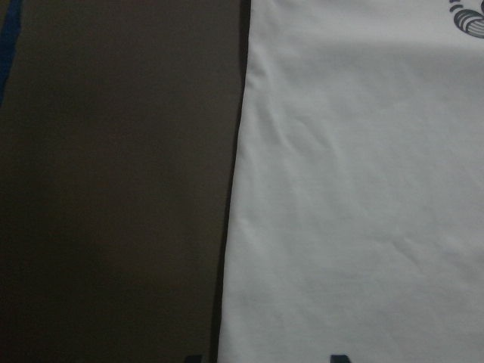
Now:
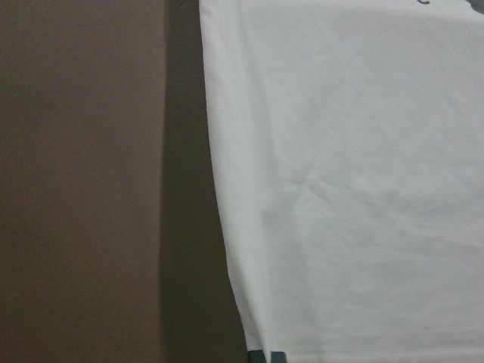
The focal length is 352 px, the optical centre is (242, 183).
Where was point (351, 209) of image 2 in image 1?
[441, 271]
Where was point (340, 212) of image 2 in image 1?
[429, 274]
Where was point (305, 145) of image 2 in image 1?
[389, 197]
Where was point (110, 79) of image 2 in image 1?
[183, 123]
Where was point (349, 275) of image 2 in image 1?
[440, 347]
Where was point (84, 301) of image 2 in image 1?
out of view
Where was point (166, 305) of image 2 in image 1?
out of view
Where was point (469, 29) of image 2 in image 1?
out of view
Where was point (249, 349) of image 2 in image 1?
out of view
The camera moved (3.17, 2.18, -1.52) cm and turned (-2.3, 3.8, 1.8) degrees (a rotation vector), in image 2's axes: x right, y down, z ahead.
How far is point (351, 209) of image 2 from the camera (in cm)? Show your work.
In image 1: (441, 271)
Lens distortion: small
Without the rotation = (441, 271) rotated by (2.3, -3.8, -1.8) degrees = (412, 248)
Parallax in x = 412 - 351 = 61 px
Pixels from centre = 412 - 242 = 170 px
Depth = (focal length * move right - pixels from centre * move ahead) / parallax = (352 * 3.17 - 170 * (-1.52)) / 61 = (1115.84 - (-258.4)) / 61 = 1374.24 / 61 = 22.5 cm
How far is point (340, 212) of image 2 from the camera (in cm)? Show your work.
In image 1: (429, 274)
Lens distortion: small
Without the rotation = (429, 274) rotated by (2.3, -3.8, -1.8) degrees = (401, 251)
Parallax in x = 401 - 340 = 61 px
Pixels from centre = 401 - 242 = 159 px
Depth = (focal length * move right - pixels from centre * move ahead) / parallax = (352 * 3.17 - 159 * (-1.52)) / 61 = (1115.84 - (-241.68)) / 61 = 1357.52 / 61 = 22.3 cm
